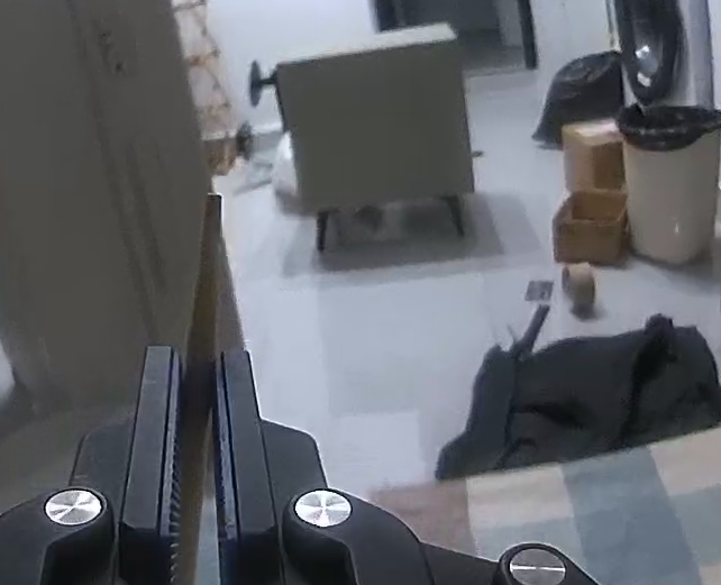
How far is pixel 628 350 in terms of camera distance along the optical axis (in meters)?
0.96

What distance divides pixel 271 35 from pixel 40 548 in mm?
2713

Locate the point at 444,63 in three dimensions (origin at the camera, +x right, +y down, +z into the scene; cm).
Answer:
(20.2, -50.4, 149.4)

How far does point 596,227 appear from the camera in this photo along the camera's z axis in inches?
56.34

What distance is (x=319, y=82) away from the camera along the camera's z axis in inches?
59.85

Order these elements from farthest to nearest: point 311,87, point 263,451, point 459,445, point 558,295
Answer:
1. point 311,87
2. point 558,295
3. point 459,445
4. point 263,451

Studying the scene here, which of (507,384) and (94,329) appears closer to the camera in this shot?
(94,329)

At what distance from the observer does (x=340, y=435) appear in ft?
3.53

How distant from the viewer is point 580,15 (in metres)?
2.81

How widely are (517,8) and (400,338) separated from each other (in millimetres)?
2555

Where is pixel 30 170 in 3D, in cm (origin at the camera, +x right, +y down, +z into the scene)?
(-39.3, -14.3, 75.2)

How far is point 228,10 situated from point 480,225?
144.2 centimetres

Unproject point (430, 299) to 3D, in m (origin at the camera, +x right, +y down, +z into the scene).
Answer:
(0.147, 0.016, 1.436)

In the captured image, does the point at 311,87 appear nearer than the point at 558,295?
No

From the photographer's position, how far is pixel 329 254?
1710 mm

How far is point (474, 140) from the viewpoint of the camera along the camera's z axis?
2417 millimetres

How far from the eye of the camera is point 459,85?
59.76 inches

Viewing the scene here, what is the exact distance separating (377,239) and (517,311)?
520mm

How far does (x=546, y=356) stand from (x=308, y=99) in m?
0.83

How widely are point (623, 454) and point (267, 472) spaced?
1.331ft

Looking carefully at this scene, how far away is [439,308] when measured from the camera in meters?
1.40

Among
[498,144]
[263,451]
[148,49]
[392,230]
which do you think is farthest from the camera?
[498,144]

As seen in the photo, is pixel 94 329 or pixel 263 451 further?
pixel 94 329
